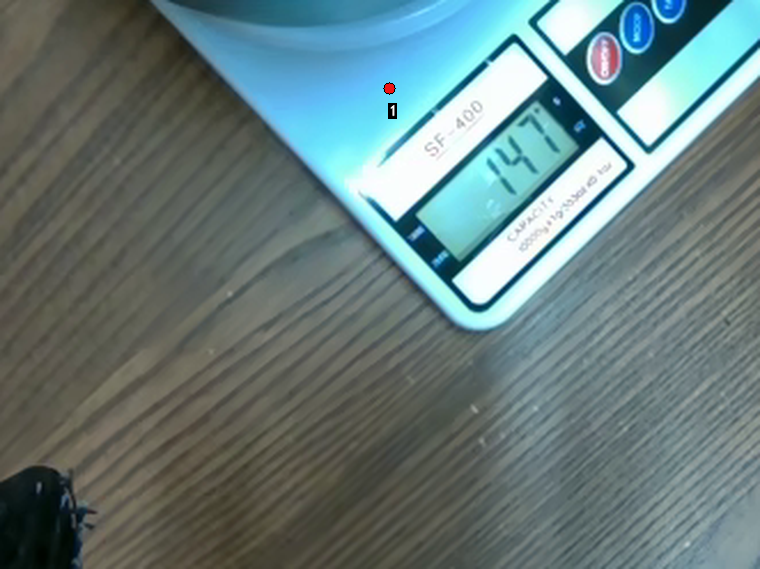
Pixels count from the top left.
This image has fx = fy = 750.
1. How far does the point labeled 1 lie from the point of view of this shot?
Roughly 22.6cm.
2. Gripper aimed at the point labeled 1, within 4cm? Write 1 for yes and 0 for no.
1
